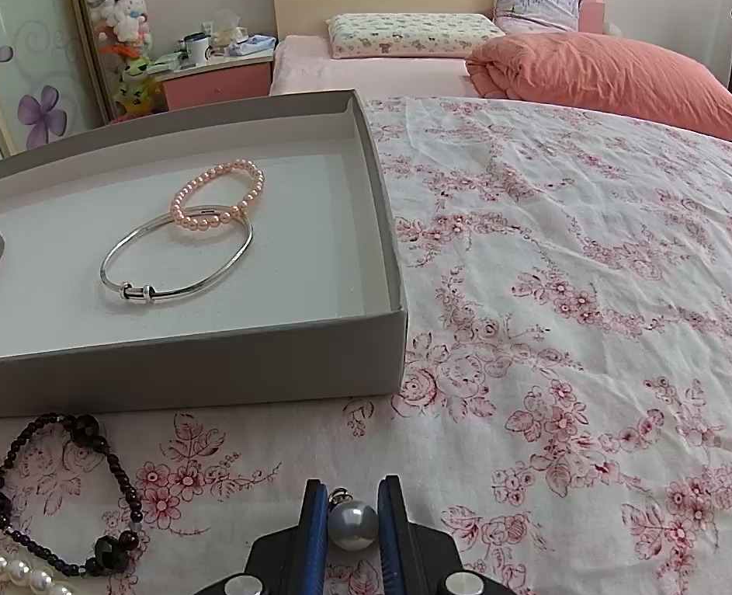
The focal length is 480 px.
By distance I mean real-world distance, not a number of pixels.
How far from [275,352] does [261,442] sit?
0.03 metres

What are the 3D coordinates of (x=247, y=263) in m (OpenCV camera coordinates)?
(-0.050, -0.015, 0.199)

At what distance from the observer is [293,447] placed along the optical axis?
135mm

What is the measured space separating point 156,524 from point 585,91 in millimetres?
1116

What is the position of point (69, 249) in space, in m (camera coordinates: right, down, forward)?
(-0.156, -0.031, 0.219)

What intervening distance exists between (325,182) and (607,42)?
1.17 meters

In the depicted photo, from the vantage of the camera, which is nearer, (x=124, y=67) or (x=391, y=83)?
(x=391, y=83)

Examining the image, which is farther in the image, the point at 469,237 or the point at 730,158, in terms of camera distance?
the point at 730,158

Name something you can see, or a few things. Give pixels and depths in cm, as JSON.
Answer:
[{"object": "orange pillow", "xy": [611, 77], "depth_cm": 92.2}, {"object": "pink floral cloth", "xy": [626, 337], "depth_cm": 16.7}]

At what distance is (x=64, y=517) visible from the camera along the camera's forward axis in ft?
0.38

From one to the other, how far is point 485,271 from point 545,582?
0.411 feet

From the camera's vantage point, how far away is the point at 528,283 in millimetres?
190

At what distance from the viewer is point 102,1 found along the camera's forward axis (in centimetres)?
148.5

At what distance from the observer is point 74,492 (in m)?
0.12

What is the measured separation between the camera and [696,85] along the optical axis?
91.4 centimetres

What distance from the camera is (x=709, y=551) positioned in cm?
10.1

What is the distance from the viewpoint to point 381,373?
138 mm

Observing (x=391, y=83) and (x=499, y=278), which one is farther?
(x=391, y=83)
